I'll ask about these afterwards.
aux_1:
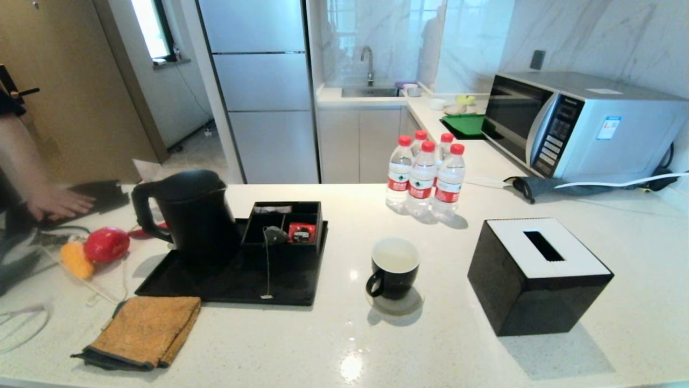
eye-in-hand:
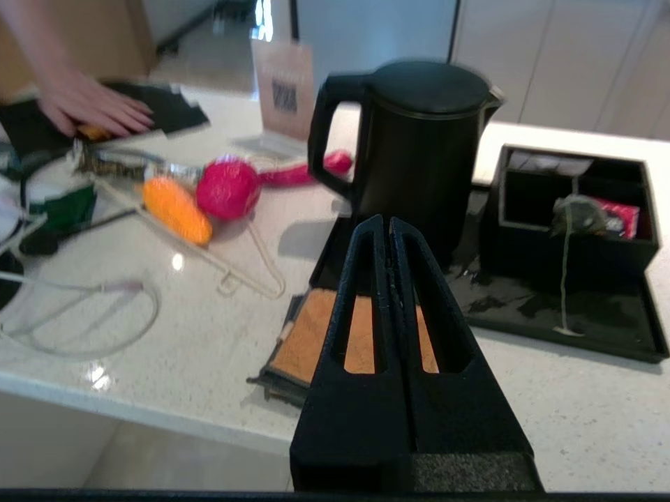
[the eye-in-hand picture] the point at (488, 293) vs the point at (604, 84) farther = the point at (604, 84)
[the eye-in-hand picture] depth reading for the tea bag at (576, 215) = 45 cm
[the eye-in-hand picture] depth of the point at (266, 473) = 114 cm
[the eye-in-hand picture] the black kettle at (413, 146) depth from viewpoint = 43 cm
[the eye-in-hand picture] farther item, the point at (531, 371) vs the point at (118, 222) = the point at (118, 222)
